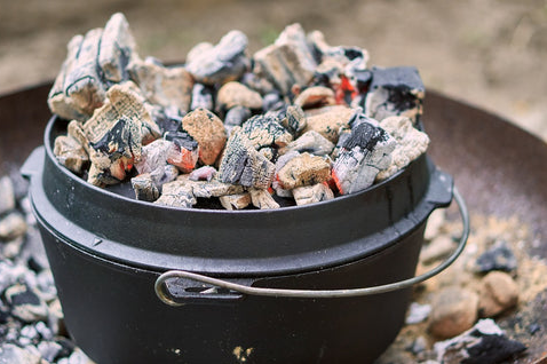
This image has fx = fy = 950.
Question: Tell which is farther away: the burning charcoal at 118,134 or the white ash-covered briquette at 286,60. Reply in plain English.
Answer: As for the burning charcoal at 118,134 and the white ash-covered briquette at 286,60, the farther away is the white ash-covered briquette.

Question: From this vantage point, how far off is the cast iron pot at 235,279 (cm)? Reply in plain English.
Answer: From the lens, the cast iron pot at 235,279 is about 63.0 centimetres away.

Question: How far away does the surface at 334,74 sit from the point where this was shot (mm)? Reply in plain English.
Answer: In this image, the depth of the surface at 334,74 is roughly 765 millimetres.

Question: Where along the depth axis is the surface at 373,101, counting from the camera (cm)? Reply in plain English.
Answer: Relative to the camera, the surface at 373,101 sits at a depth of 73.3 centimetres.

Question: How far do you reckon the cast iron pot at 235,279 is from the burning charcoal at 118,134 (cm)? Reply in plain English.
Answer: The Euclidean distance from the cast iron pot at 235,279 to the burning charcoal at 118,134 measures 13.3 centimetres.

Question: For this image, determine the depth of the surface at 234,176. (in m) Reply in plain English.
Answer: The surface at 234,176 lies at roughly 0.634 metres from the camera.

